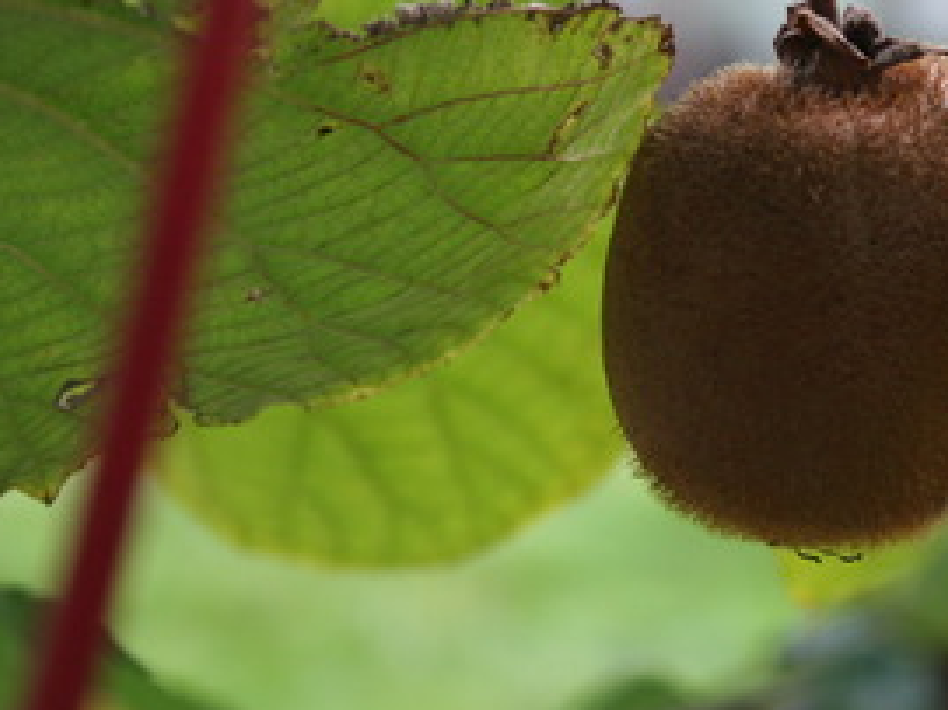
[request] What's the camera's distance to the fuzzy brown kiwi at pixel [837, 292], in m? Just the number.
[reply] 0.436
